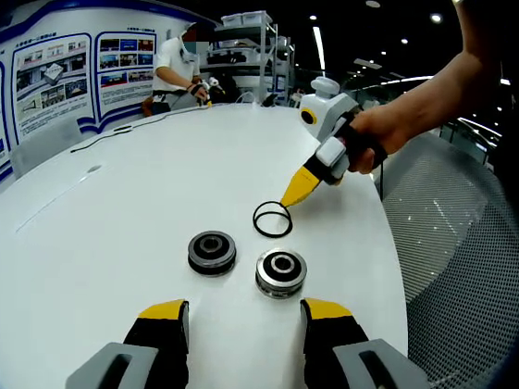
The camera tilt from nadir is 59 deg.
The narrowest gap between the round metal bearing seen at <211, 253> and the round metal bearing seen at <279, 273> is 0.8 in.
